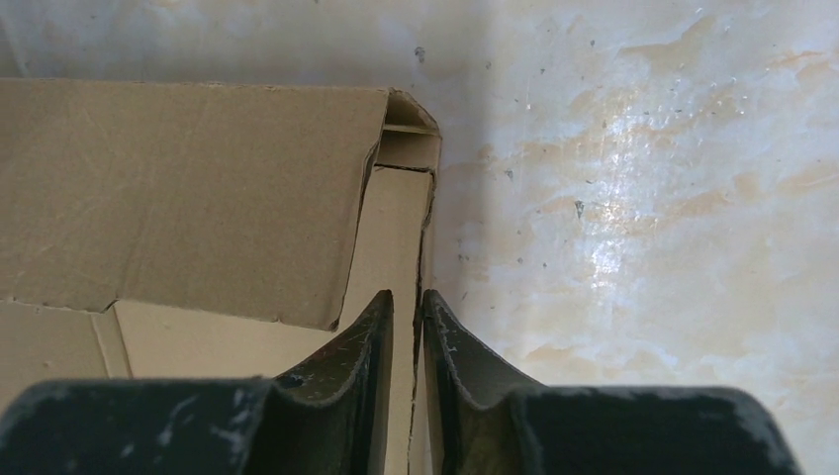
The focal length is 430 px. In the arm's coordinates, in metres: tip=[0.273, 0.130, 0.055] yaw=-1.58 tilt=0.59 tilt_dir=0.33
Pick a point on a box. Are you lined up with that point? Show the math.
Box: pixel (211, 203)
Going straight down, the gripper lands at: (430, 258)
Gap right in the image: about -0.037 m
Gap up in the image: about 0.042 m
Image right, in the arm's axes = (cos(yaw), sin(yaw)) = (cos(-1.58), sin(-1.58)) = (-0.009, -1.000)
Image up, in the arm's axes = (-sin(yaw), cos(yaw)) = (1.000, -0.009)
Move = gap right * image right + gap up * image up = -0.037 * (-0.009, -1.000) + 0.042 * (1.000, -0.009) = (0.042, 0.037) m
Goal = tip + move = (0.273, 0.130) + (0.042, 0.037) = (0.315, 0.167) m
Length of the move = sqrt(0.042^2 + 0.037^2) = 0.056 m
Lined up (within 0.02 m)? 0.056 >= 0.02, so no
